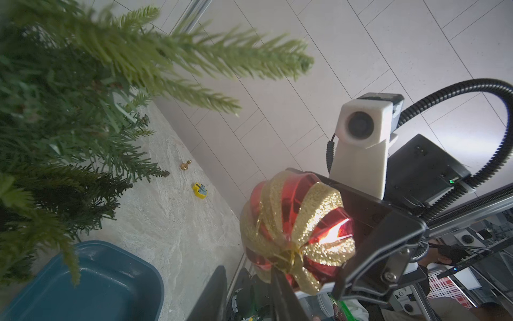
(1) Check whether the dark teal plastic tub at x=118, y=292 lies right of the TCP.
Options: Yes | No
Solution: No
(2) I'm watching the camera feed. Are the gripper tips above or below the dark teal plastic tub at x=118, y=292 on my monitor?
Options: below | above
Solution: above
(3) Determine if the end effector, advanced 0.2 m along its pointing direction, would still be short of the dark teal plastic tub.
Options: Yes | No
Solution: No
